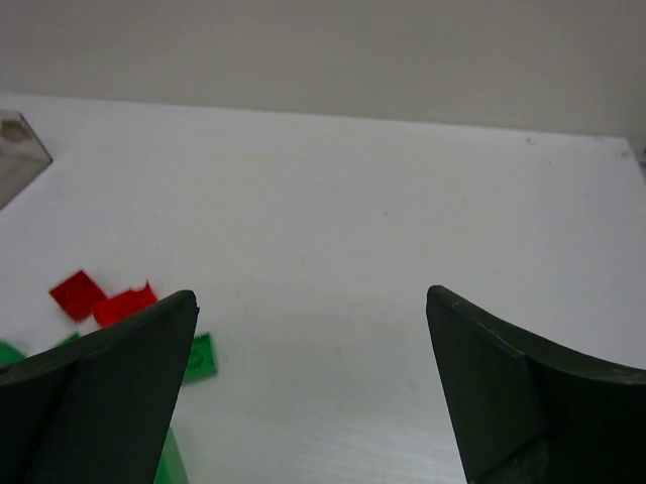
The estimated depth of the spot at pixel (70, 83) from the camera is 57 centimetres.
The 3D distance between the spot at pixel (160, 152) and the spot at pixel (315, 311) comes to 30 centimetres.
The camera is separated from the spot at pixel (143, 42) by 50 centimetres.
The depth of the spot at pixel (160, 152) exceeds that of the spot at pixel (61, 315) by 15 centimetres.
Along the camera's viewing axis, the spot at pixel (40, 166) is 48 centimetres out.
